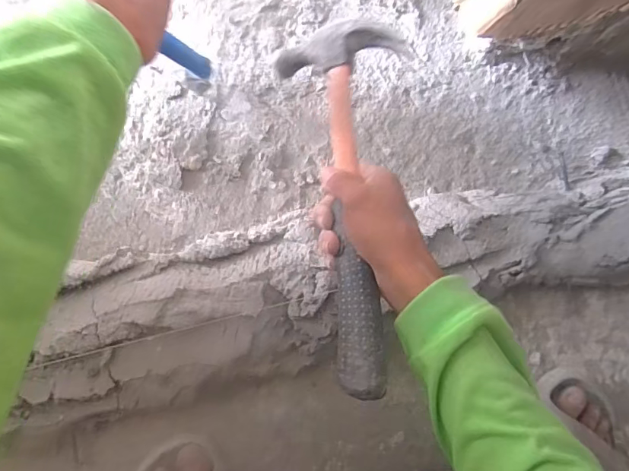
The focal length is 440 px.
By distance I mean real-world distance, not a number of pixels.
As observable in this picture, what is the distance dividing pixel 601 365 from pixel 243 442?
1.396ft

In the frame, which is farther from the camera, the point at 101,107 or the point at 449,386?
the point at 449,386

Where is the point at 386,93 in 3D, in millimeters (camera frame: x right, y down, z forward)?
(83, -165, 508)

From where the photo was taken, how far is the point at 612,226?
482 millimetres

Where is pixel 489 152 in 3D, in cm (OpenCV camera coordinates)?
(20.6, -9.8, 51.9)

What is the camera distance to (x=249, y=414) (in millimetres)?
466

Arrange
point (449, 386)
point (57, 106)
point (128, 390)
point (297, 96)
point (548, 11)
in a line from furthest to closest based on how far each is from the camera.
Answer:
point (297, 96), point (128, 390), point (548, 11), point (449, 386), point (57, 106)

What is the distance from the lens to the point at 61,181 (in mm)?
225

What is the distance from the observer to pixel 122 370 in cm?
43.6

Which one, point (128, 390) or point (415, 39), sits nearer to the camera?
point (128, 390)

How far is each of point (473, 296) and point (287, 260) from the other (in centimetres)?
20.4

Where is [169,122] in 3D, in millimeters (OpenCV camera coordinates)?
(-158, -123, 478)

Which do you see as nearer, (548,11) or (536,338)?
(548,11)

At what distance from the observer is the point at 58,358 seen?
0.420 m

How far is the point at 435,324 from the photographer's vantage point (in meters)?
0.296

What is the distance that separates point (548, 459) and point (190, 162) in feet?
1.323

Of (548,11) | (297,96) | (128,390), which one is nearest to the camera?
(548,11)

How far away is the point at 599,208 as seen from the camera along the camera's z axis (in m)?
0.483

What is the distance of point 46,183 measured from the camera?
21.8 cm

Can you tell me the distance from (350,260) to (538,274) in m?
0.272

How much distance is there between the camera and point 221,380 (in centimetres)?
44.6

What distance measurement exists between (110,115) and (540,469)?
32.1 centimetres

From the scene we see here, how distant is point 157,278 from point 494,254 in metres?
0.361
